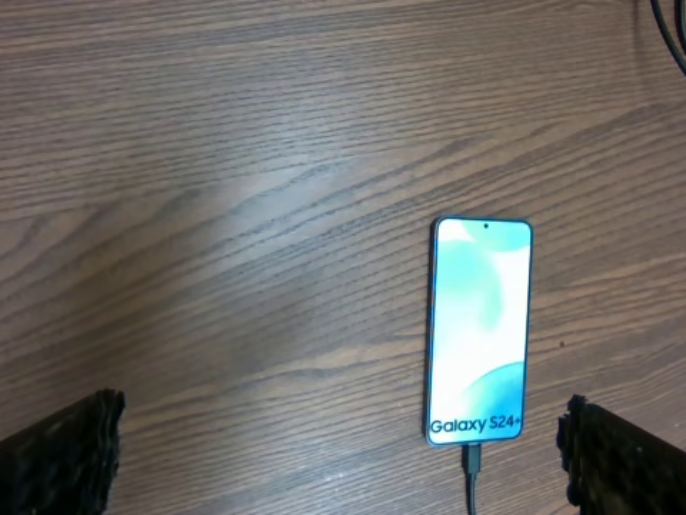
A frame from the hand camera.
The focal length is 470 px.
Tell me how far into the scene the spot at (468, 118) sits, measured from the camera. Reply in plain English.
The distance between the camera and the spot at (468, 118) comes out to 12.7 in.
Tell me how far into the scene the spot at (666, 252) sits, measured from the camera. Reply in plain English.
The distance between the camera and the spot at (666, 252) comes out to 14.6 in.
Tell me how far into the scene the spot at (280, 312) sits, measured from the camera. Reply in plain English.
The distance between the camera and the spot at (280, 312) comes out to 11.7 in.
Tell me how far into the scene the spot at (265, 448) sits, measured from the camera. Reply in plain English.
The distance between the camera and the spot at (265, 448) comes out to 11.7 in.
